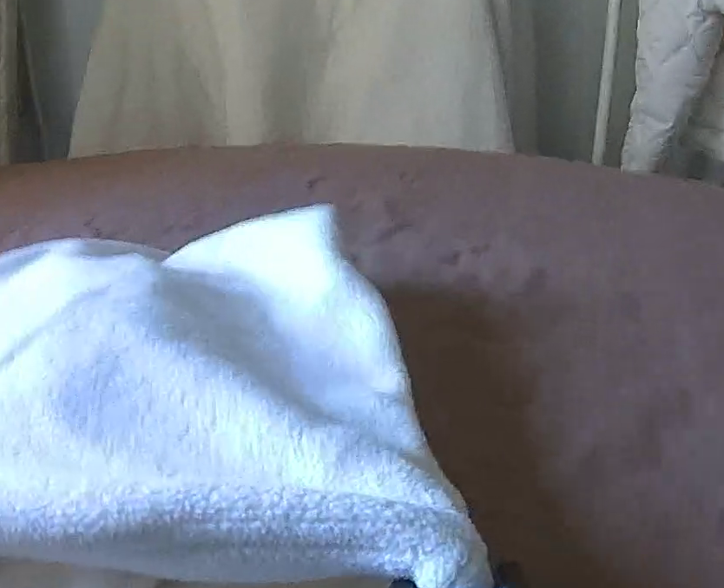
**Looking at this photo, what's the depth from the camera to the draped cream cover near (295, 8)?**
About 37.6 inches.

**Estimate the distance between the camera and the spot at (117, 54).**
It's 40.3 inches away.

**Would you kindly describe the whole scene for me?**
A soft, fluffy white fabric item lies in folds on a brown surface with a curved far edge. Behind it hangs pale cream fabric, with a pale, quilted-looking item at the upper right. The fabric item casts a dark shadow on the brown surface to its right.

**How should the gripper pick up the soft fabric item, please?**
Gently pinch a raised fold.

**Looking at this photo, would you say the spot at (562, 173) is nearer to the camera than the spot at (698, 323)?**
no

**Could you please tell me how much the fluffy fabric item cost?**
I'm sorry, but I can't tell its price from the photo.

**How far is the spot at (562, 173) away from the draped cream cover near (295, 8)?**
Somewhere around 20.8 inches.

